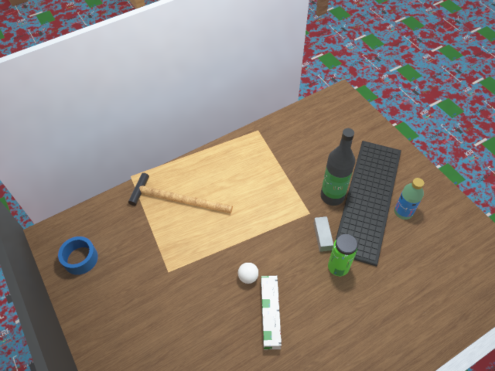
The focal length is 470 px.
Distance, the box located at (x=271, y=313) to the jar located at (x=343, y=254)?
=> roughly 0.8 ft
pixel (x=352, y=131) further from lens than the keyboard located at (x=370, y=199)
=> no
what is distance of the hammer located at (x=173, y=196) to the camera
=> roughly 4.8 ft
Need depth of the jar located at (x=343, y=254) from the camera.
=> roughly 4.0 ft
